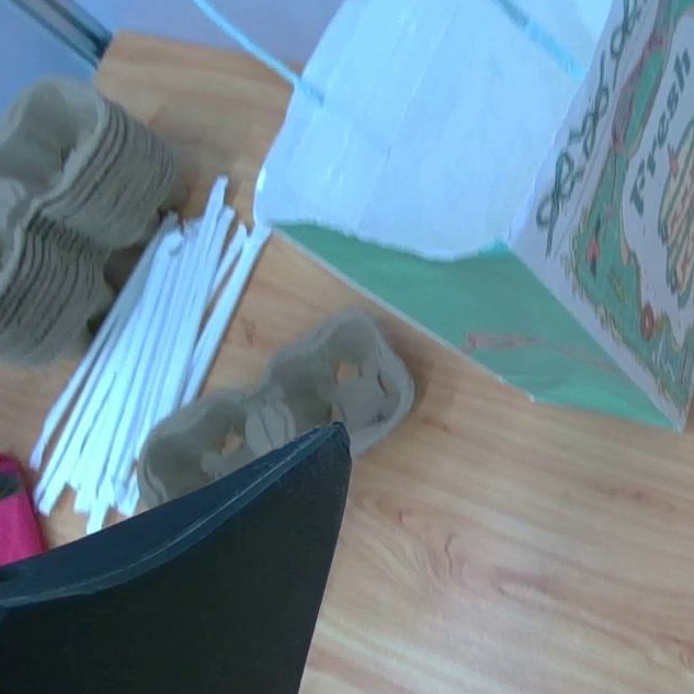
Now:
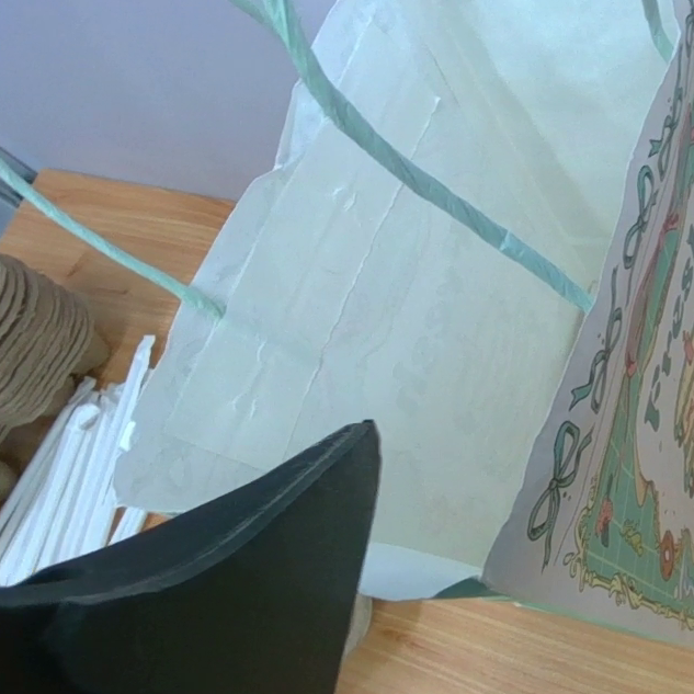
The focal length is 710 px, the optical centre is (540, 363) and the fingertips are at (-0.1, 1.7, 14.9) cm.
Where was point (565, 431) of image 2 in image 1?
[564, 159]
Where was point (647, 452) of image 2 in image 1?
[631, 227]
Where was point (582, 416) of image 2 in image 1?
[576, 155]
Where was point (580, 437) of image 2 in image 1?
[574, 170]
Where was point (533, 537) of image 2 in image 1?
[540, 226]
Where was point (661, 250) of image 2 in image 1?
[646, 62]
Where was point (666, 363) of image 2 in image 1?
[651, 163]
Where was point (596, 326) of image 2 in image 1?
[588, 90]
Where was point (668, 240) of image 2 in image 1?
[652, 57]
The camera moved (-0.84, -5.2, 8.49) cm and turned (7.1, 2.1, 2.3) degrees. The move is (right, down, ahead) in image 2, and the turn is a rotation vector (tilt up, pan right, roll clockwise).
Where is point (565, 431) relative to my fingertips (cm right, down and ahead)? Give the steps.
Same point in image 1: (564, 159)
Lens distortion: small
Without the rotation = (564, 159) rotated by (-7.1, -2.1, -2.3) degrees = (531, 251)
Shift in y = 251 - 431 = -180 px
Pixels from centre = 251 - 363 = -112 px
Depth = (focal length * move down - pixels from centre * move ahead) / shift = (710 * (-5.2) - (-112) * 8.49) / (-180) = (-3692 - (-950.88)) / (-180) = -2741.12 / (-180) = 15.2 cm
Right of the camera = (x - centre x) * depth / focal length = (565 - 540) * 15.2 / 710 = 0.5 cm
Down from the camera = (y - centre y) * depth / focal length = (431 - 363) * 15.2 / 710 = 1.5 cm
Offset = (right, down, depth) - fingertips = (0.5, 1.5, 15.2) - (-0.1, 1.7, 14.9) = (0.6, -0.2, 0.3) cm
If I closed now, would that point be between the fingertips? yes
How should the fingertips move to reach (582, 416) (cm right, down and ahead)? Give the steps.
Same point in image 1: (576, 155)
Lens distortion: small
Without the rotation = (576, 155) rotated by (-7.1, -2.1, -2.3) degrees = (543, 247)
Shift in y = 247 - 416 = -169 px
Pixels from centre = 247 - 363 = -116 px
Depth = (focal length * move down - pixels from centre * move ahead) / shift = (710 * (-5.2) - (-116) * 8.49) / (-169) = (-3692 - (-984.84)) / (-169) = -2707.16 / (-169) = 16.0 cm
Right of the camera = (x - centre x) * depth / focal length = (582 - 540) * 16.0 / 710 = 0.9 cm
Down from the camera = (y - centre y) * depth / focal length = (416 - 363) * 16.0 / 710 = 1.2 cm
Offset = (right, down, depth) - fingertips = (0.9, 1.2, 16.0) - (-0.1, 1.7, 14.9) = (1.0, -0.5, 1.1) cm
If I closed now, would that point be between the fingertips? maybe
